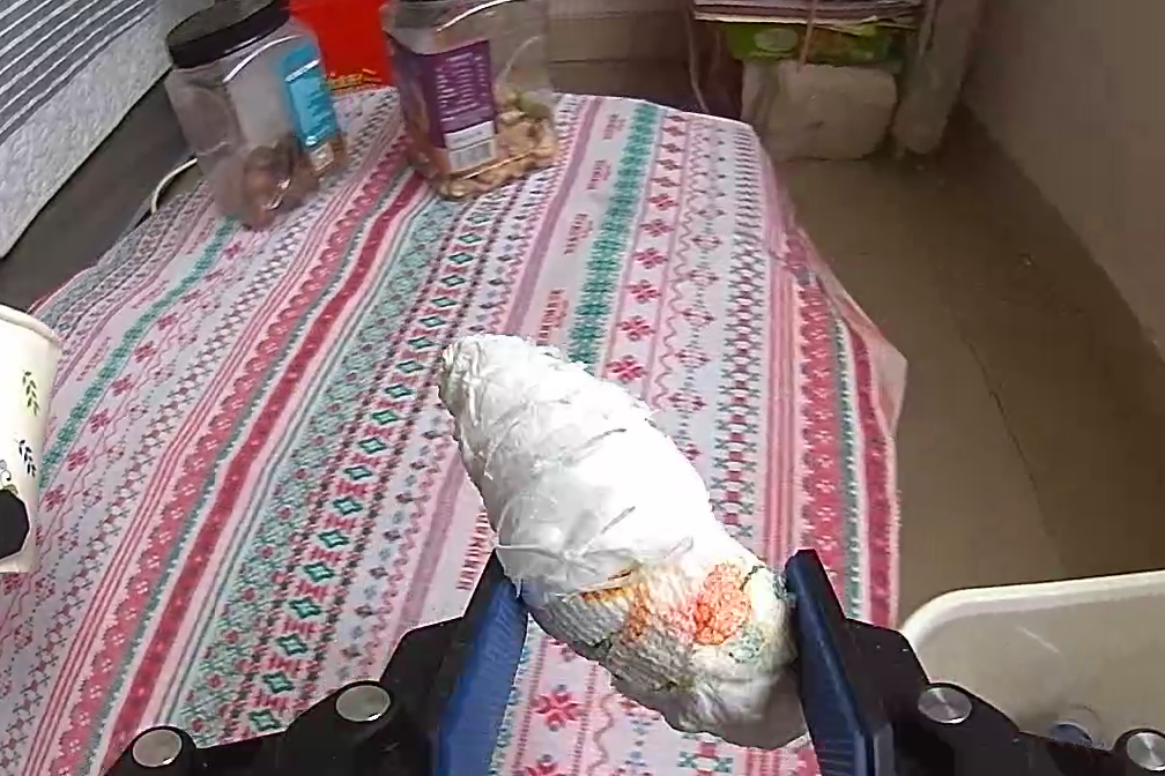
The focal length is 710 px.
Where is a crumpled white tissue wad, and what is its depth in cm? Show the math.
Pixel: (611, 517)
Endpoints: (533, 618), (702, 480)
Size in the image = √((702 - 533)² + (618 - 480)²) = 218 px
Real size ≈ 3.5 cm
Depth = focal length · real size / size in the image = 710 · 3.5 / 218 = 11.4 cm
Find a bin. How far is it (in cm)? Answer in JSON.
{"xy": [1121, 633], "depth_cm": 29.6}
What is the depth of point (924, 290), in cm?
81.7
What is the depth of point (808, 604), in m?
0.11
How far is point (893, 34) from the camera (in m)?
0.88
